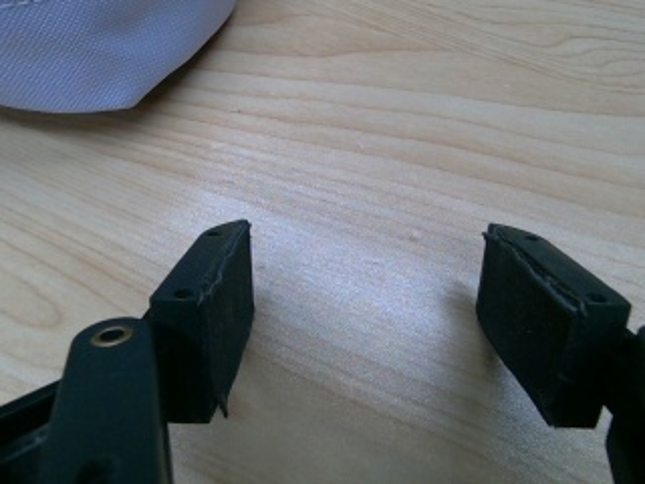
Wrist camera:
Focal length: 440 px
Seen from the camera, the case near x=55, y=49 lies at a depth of 10.7 centimeters.
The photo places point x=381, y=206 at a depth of 12.2 centimeters.
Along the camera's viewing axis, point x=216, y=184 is 12.6 centimeters out.
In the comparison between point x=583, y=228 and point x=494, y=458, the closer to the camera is point x=494, y=458.
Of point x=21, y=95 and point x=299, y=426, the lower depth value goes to point x=299, y=426.
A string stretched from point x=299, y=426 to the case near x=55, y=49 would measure 10.7 centimeters.
